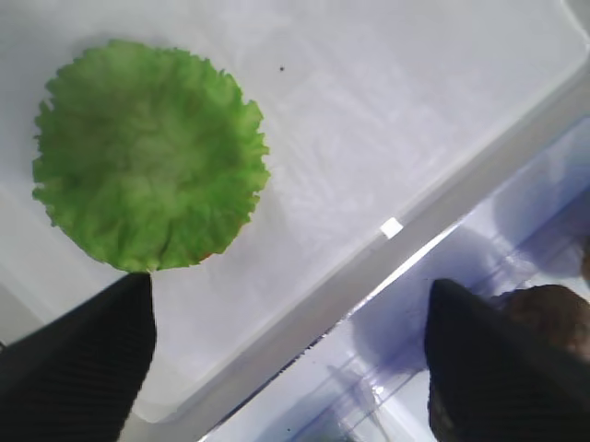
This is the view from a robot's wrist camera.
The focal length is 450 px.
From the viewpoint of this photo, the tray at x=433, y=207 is 268 millimetres away.
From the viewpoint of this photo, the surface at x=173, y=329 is 263 millimetres away.
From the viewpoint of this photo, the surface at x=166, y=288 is 259 millimetres away.
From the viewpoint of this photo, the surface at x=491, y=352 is 88 millimetres away.
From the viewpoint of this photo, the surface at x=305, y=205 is 259 millimetres away.
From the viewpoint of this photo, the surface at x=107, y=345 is 94 millimetres away.
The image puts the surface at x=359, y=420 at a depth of 285 millimetres.
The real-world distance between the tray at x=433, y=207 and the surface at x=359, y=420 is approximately 141 millimetres.
